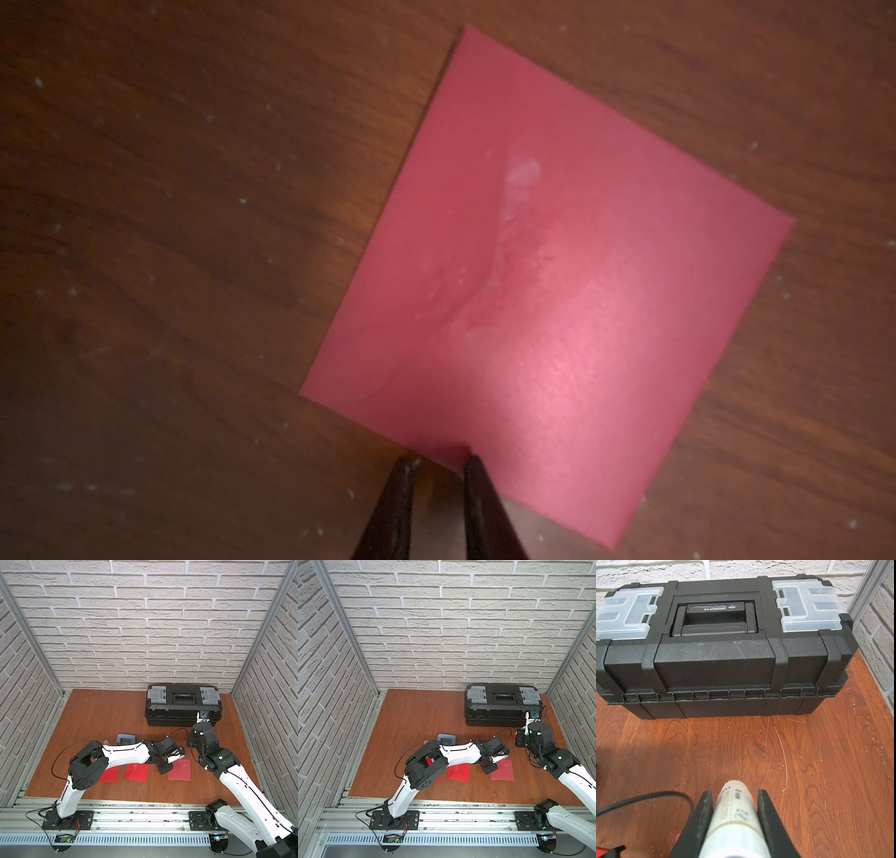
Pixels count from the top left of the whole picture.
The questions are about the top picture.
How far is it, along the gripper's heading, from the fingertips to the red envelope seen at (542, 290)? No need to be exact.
approximately 2 cm
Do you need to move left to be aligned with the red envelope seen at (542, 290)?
nope
